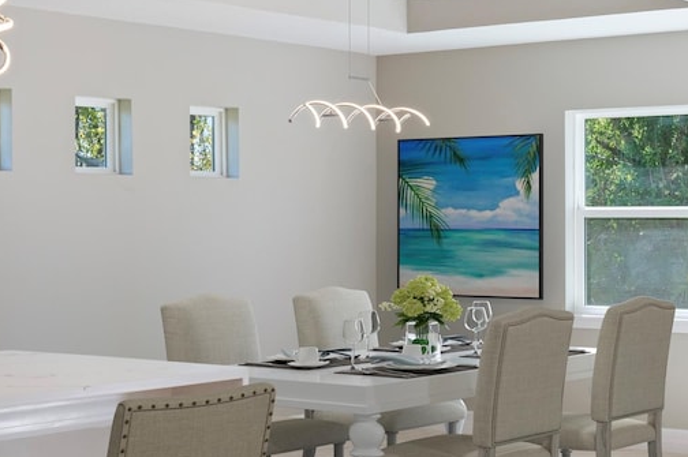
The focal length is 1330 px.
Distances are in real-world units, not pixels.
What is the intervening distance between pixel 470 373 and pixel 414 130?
367 cm

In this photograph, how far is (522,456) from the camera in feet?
16.6

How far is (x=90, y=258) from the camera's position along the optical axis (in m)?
7.13

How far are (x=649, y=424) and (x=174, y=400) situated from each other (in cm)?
361

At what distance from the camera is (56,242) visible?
22.8 feet

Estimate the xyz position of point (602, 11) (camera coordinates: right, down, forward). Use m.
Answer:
(1.42, -1.19, 7.30)

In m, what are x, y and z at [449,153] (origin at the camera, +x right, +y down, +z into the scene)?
(0.69, -0.49, 8.61)

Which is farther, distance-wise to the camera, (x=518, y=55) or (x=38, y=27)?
(x=518, y=55)

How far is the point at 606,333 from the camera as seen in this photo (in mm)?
5607

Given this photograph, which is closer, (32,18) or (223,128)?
(32,18)

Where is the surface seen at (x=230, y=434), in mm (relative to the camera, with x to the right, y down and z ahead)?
(-250, 452, 2900)

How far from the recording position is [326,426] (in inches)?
231

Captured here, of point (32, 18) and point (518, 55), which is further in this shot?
point (518, 55)

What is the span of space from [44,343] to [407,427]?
78.8 inches

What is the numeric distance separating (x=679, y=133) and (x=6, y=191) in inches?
153

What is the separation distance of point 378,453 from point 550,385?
74 cm

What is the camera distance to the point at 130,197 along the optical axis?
7366 mm

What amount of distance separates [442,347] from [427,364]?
0.75 m

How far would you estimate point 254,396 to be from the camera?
9.65 ft

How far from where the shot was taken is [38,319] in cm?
687

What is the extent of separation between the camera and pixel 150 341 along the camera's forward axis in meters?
7.51
